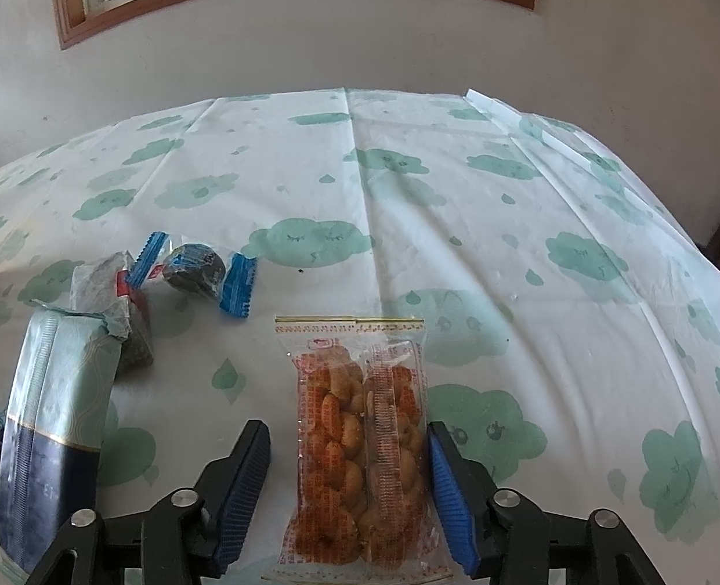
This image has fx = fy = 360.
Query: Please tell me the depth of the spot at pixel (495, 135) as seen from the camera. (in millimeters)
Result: About 346 mm
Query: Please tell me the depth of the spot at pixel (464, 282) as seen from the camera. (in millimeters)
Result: About 180 mm
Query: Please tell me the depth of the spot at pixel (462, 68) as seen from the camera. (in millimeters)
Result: About 917 mm
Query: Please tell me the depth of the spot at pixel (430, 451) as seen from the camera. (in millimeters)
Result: About 102 mm
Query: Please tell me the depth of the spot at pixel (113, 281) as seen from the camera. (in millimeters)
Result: About 137 mm
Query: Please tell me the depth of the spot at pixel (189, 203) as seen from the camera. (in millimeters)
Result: About 229 mm
